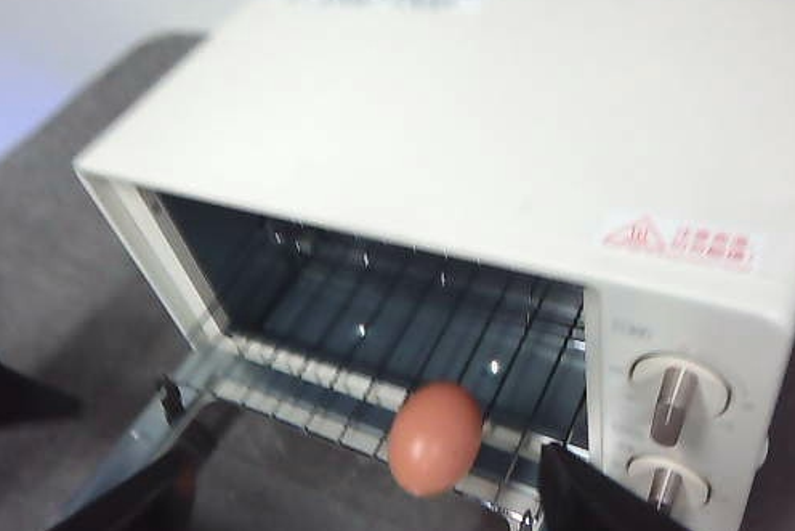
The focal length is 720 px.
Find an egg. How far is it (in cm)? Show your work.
Location: (436, 429)
Edge pixels: (431, 495), (439, 382)
Size in pixels = √((439 − 431)² + (495 − 382)²) = 113 px
Physical size ≈ 6.0 cm
Distance from the camera = focal length × physical size / size in pixels = 720 × 6.0 / 113 = 38.2 cm
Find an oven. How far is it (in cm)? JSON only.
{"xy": [547, 199], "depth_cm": 29.9}
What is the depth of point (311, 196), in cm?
33.7
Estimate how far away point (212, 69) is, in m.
0.441
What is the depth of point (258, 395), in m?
0.486
